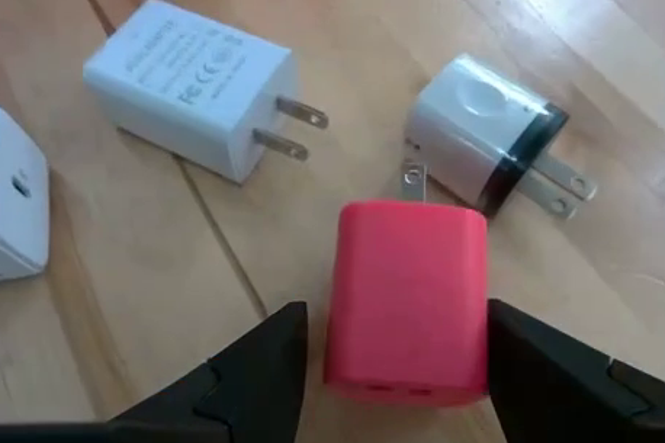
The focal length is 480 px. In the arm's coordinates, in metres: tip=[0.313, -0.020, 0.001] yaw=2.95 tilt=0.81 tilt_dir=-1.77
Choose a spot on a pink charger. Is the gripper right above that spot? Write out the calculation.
Pink charger: at (408, 302)
Spot straight below the gripper: (407, 329)
Gap right in the image ≈ -0.002 m
Gap up in the image ≈ 0.001 m
Image right, in the arm's axes = (cos(yaw), sin(yaw)) = (cos(2.95), sin(2.95)) = (-0.982, 0.190)
Image up, in the arm's axes = (-sin(yaw), cos(yaw)) = (-0.190, -0.982)
Move = gap right * image right + gap up * image up = -0.002 * (-0.982, 0.190) + 0.001 * (-0.190, -0.982) = (0.002, -0.001) m
New position = tip + move = (0.313, -0.020) + (0.002, -0.001) = (0.315, -0.021) m
Distance to move = sqrt(0.002^2 + (-0.001)^2) = 0.002 m
Lined up (within 0.02 m)? 0.002 < 0.02, so yes
